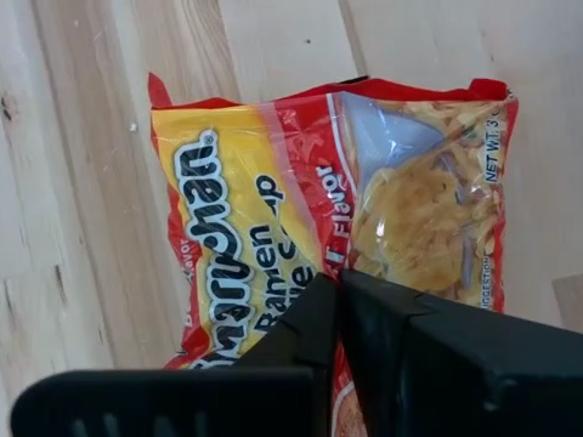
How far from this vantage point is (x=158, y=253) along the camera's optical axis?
153 millimetres

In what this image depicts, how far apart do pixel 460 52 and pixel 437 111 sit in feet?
0.12

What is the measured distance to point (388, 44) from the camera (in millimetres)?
136

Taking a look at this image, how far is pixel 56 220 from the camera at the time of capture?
0.16 m

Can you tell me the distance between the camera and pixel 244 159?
0.12m

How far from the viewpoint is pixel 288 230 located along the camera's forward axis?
114 mm

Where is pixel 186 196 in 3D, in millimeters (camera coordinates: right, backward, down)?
(-32, -122, -7)

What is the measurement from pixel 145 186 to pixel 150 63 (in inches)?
1.90

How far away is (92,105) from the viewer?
0.16m

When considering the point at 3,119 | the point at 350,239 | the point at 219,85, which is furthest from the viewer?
the point at 3,119

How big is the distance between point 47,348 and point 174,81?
0.12 m

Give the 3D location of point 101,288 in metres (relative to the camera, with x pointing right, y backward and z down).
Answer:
(-0.076, -0.158, 0.028)

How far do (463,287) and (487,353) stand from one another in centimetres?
6.8

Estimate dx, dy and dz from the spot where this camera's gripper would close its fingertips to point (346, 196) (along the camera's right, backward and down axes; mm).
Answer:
(3, -1, -26)

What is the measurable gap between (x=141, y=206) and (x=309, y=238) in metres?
0.08

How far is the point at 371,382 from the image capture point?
0.07 m

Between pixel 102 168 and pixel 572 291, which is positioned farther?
pixel 102 168

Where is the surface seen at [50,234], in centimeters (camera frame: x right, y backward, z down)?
(-10.0, -16.4, 0.7)

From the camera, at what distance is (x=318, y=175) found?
0.11 metres

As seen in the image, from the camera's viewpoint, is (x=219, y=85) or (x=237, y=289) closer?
(x=237, y=289)

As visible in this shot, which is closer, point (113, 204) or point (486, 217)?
point (486, 217)

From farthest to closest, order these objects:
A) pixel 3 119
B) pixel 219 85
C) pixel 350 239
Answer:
pixel 3 119 > pixel 219 85 > pixel 350 239

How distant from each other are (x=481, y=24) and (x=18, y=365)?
8.76 inches

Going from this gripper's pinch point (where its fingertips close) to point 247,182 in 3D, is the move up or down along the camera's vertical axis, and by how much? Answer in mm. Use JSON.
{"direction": "up", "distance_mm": 31}

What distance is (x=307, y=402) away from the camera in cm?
3.5

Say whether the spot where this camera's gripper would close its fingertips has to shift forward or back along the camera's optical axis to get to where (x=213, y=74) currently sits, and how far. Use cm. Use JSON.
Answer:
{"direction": "forward", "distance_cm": 4.1}

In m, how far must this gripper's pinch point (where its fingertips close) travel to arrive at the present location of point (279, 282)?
0.02
